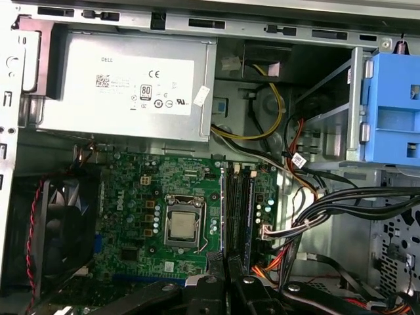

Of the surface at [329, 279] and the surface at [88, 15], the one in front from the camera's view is the surface at [88, 15].
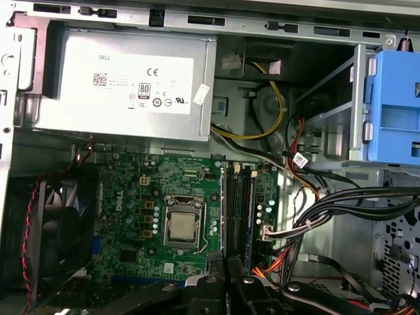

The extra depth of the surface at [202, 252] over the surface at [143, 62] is 13.6 cm.
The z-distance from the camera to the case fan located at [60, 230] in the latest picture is 22.1 cm.
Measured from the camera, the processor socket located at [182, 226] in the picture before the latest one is 33.1 cm away.
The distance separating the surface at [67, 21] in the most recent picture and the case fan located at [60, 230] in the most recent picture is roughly 16.7 cm.
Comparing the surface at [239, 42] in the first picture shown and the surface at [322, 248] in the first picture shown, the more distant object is the surface at [322, 248] in the first picture shown.
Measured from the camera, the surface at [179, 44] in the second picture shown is 19.5 cm away.
